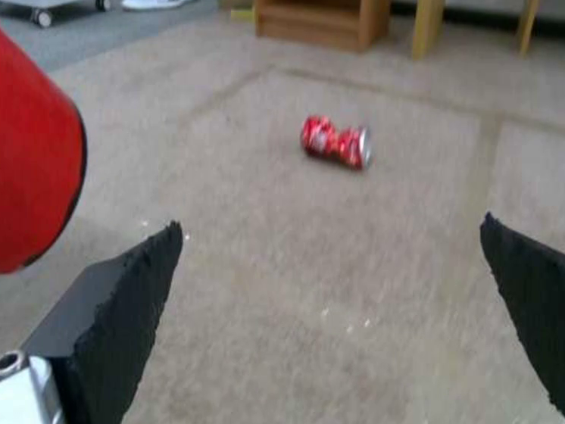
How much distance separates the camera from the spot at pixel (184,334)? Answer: 42.5 centimeters.
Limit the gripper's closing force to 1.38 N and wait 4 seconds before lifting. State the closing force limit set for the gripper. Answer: The gripper's closing force is limited to 1.38 N.
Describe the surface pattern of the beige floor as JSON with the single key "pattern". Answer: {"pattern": "mottled"}
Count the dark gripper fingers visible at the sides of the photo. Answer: Two
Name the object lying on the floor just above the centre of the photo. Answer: A crushed drink can
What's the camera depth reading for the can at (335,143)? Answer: 66.5 centimeters.
